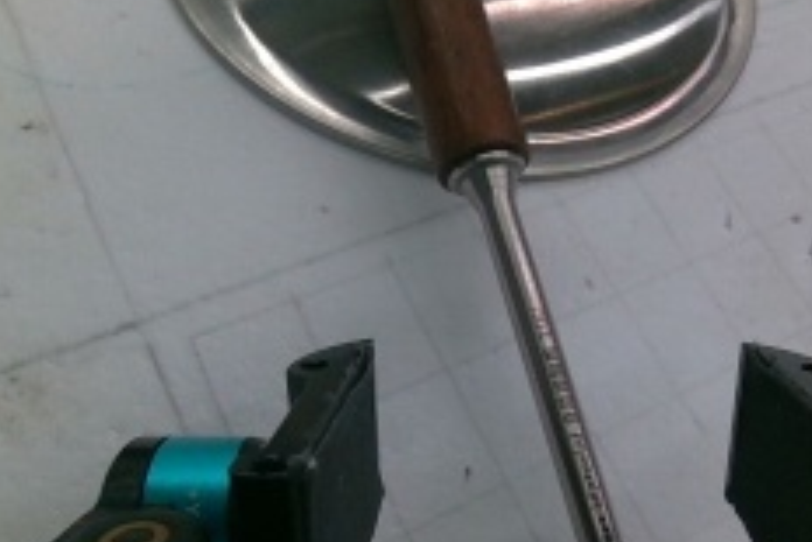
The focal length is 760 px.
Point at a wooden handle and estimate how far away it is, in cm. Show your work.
Pixel: (453, 68)
Edge pixels: (408, 64), (492, 37)
Apparent size = sqrt((492 - 408)^2 + (64 - 37)^2) = 88 px
Actual size ≈ 1.6 cm
Distance from the camera = focal length * actual size / apparent size = 760 * 1.6 / 88 = 13.8 cm
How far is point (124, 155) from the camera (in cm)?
14.8
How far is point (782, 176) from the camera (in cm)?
17.7
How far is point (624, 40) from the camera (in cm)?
17.6
